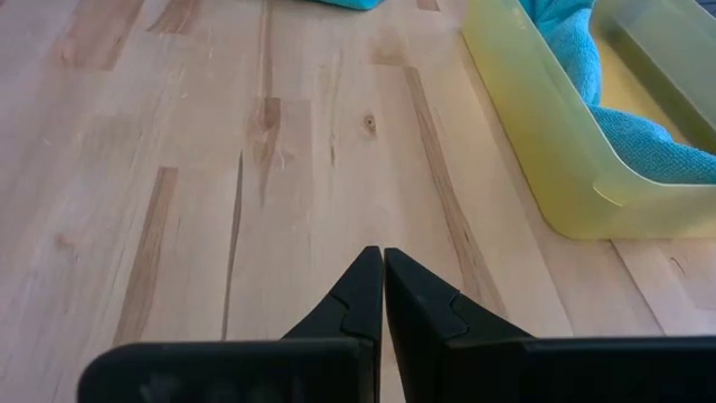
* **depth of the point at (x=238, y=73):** 260 millimetres
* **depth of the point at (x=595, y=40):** 373 millimetres
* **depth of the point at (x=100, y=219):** 180 millimetres
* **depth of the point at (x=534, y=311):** 190 millimetres
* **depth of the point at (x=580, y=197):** 199 millimetres
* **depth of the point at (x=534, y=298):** 194 millimetres
